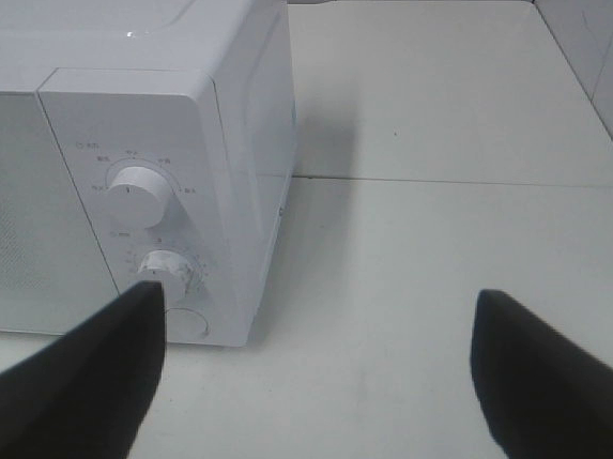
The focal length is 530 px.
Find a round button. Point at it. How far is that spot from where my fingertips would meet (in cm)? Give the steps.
Where the fingertips would meet: at (325, 322), depth ≈ 12.0 cm
Round button: at (139, 195), depth ≈ 32.3 cm
Forward = object depth - fingertip depth = 32.3 - 12.0 = 20.3 cm
Right of the fingertips ≈ -11.1 cm
Down from the fingertips ≈ -2.4 cm
Straight-line distance = √(forward² + right² + down²) = √(20.3² + (-11.1)² + (-2.4)²) = 23.3 cm
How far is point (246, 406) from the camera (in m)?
0.412
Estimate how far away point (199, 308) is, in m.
0.410
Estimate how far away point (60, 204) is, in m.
0.356
